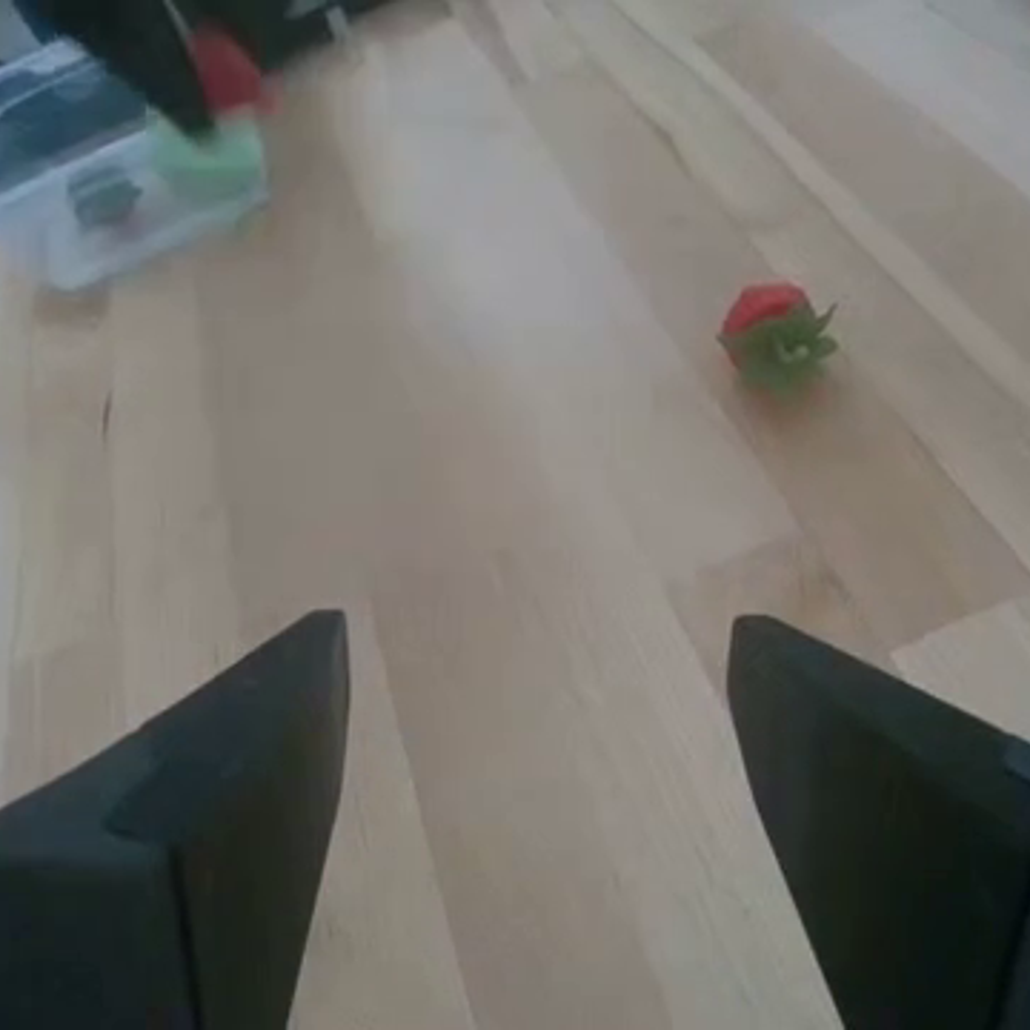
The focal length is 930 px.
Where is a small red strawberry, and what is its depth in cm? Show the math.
Position in the image: (773, 330)
Edges: (731, 306), (820, 363)
Size in the image = √((820 − 731)² + (363 − 306)²) = 106 px
Real size ≈ 3.6 cm
Distance from the camera = focal length × real size ÷ size in the image = 930 × 3.6 ÷ 106 = 31.6 cm
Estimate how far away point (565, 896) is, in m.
0.25
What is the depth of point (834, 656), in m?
0.09
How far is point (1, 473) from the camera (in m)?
0.43
